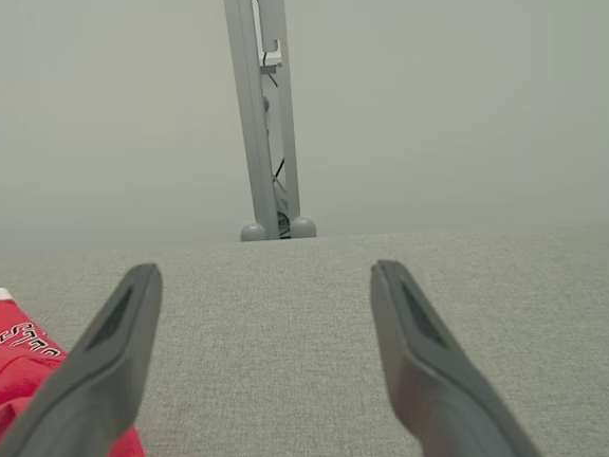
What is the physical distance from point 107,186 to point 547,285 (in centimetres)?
60.6

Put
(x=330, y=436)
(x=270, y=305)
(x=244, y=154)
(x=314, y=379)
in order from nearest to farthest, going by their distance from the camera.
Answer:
(x=330, y=436) < (x=314, y=379) < (x=270, y=305) < (x=244, y=154)

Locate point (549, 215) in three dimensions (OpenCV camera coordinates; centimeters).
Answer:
(35.5, -1.9, 79.2)

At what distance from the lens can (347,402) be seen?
0.300 meters

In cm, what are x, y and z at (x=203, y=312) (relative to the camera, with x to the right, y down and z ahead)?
(-7.6, 6.3, 38.4)

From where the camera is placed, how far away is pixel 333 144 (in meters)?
0.753

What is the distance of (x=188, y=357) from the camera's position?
33.9 centimetres

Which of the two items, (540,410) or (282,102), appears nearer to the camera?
(540,410)

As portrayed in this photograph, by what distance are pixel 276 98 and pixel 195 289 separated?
0.387 meters

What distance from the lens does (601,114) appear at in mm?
735

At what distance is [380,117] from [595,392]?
19.64 inches

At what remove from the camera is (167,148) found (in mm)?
741

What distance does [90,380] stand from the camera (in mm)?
75

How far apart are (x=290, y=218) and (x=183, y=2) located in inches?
13.42

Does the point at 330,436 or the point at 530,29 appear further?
the point at 530,29

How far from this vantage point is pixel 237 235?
806 mm

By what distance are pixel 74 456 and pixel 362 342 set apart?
292 millimetres

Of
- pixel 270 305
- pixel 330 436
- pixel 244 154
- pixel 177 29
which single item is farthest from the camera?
pixel 244 154

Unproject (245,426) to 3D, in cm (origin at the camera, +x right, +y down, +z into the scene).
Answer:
(-3.3, 11.0, 28.6)

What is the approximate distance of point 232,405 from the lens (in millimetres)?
300

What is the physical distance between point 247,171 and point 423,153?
253mm

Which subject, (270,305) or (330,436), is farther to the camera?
(270,305)

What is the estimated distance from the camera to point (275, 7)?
670mm
